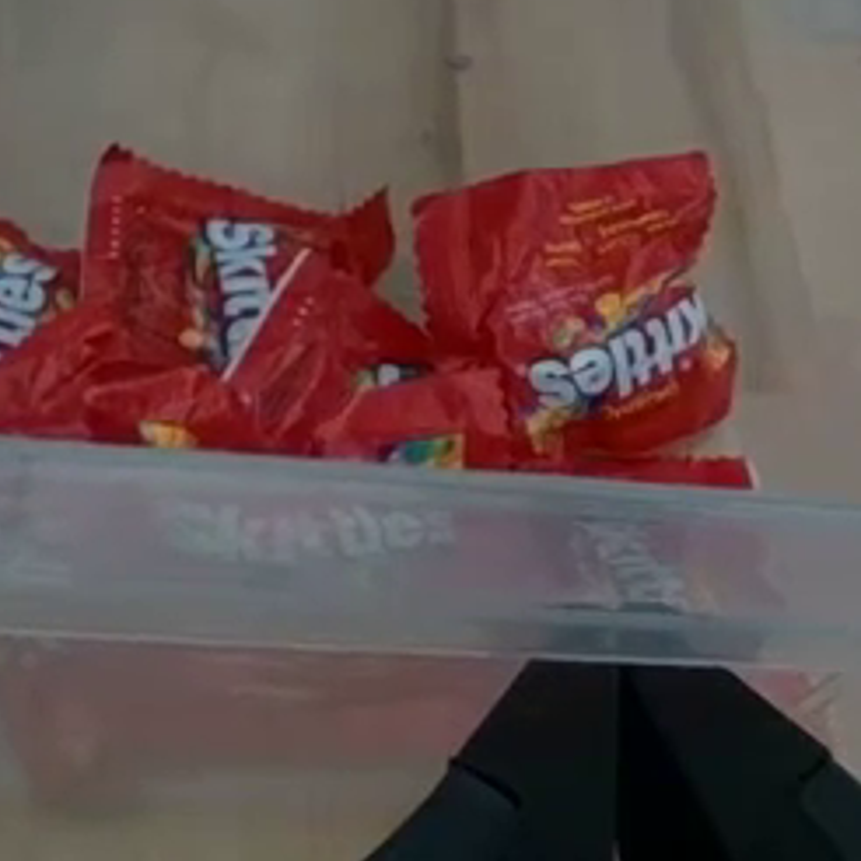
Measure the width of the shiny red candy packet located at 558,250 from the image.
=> 6.0 centimetres
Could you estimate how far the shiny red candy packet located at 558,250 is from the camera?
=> 24.0 centimetres
